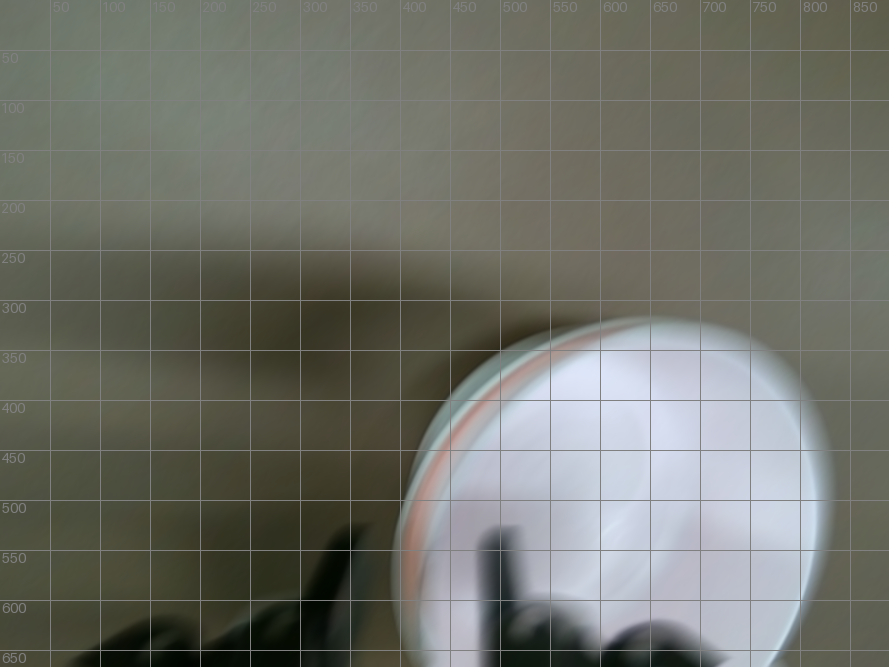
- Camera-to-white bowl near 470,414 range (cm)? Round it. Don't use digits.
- Eighteen centimetres
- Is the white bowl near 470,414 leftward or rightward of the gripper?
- Right
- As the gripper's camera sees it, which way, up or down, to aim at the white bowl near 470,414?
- Up
